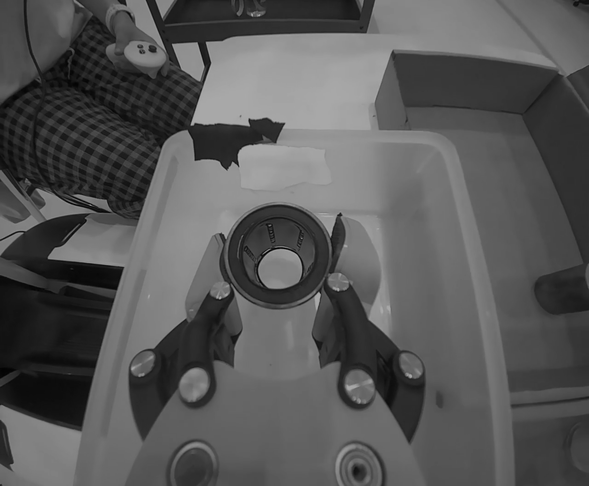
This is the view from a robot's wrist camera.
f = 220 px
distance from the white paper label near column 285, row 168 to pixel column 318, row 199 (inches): 2
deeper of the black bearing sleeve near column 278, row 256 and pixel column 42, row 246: pixel column 42, row 246
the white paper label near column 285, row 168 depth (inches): 7
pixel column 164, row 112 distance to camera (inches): 17
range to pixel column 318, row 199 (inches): 8
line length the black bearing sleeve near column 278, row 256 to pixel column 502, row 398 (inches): 7
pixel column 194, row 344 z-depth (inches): 3
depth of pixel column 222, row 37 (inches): 27
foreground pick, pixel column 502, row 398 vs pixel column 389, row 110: pixel column 502, row 398
